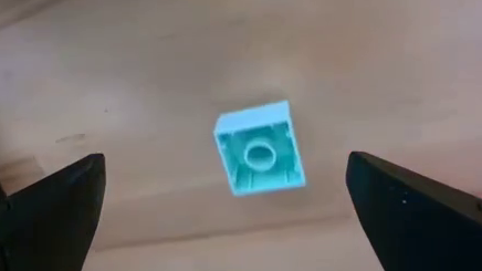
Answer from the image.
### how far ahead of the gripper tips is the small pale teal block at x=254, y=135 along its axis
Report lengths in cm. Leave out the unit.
4.2

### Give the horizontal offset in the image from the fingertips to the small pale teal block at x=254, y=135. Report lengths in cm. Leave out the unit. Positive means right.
1.5

